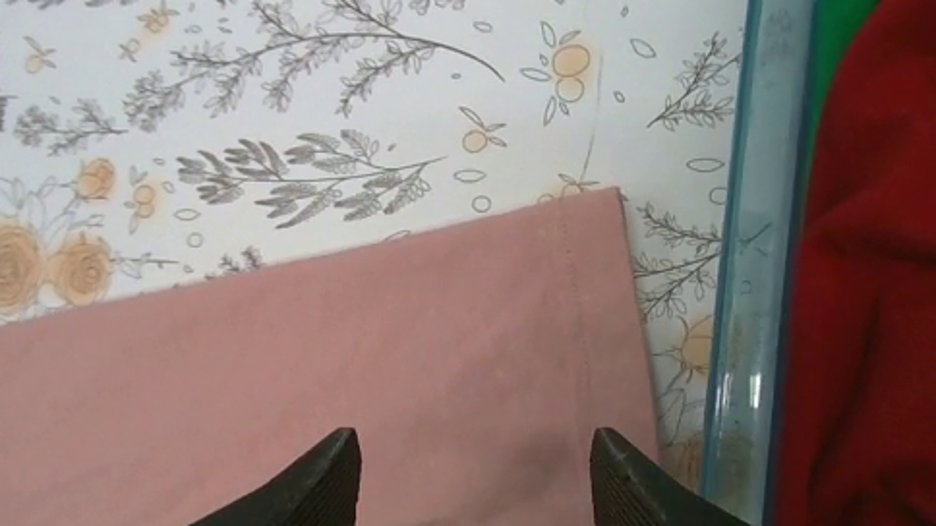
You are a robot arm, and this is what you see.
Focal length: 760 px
Aligning the TCP with the wrinkled pink cloth at (39, 449) requires a shift to the left.
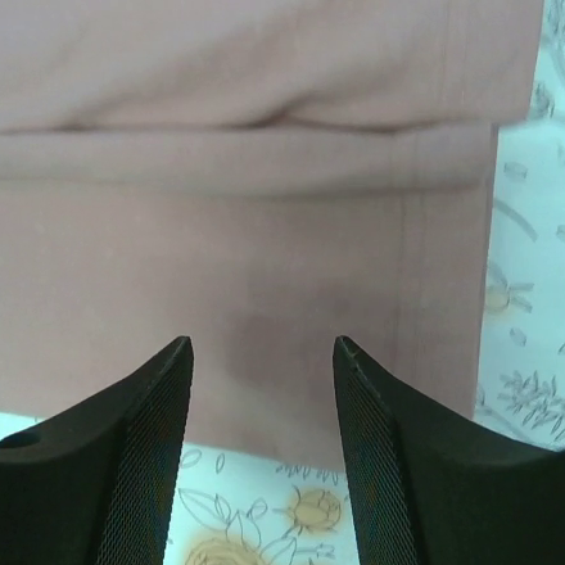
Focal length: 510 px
Aligning the TCP with the wrinkled pink cloth at (113, 162) requires a shift to the left.
